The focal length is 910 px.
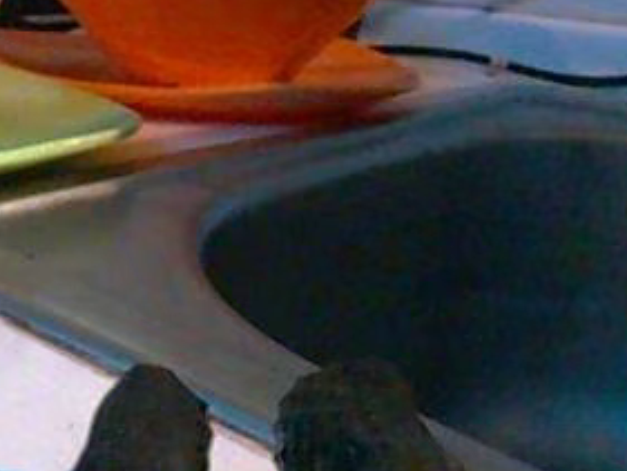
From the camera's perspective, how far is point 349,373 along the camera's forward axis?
0.095 metres

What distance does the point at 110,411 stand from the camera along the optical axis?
0.301 feet

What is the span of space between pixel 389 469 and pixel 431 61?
1.652ft

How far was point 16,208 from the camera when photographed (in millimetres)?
237

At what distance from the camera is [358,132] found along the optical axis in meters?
0.370

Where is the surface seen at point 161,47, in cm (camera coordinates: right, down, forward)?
(-6.4, -7.8, 38.1)

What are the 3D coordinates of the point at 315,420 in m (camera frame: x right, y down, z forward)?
(0.000, 0.018, 0.087)

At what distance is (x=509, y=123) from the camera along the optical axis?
0.417 m

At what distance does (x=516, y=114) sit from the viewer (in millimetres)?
424

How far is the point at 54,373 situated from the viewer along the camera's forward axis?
0.521ft

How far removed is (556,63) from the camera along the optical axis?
0.549 meters

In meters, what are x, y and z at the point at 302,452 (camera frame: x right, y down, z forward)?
(-0.001, 0.021, 0.088)

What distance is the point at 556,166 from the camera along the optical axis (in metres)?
0.412
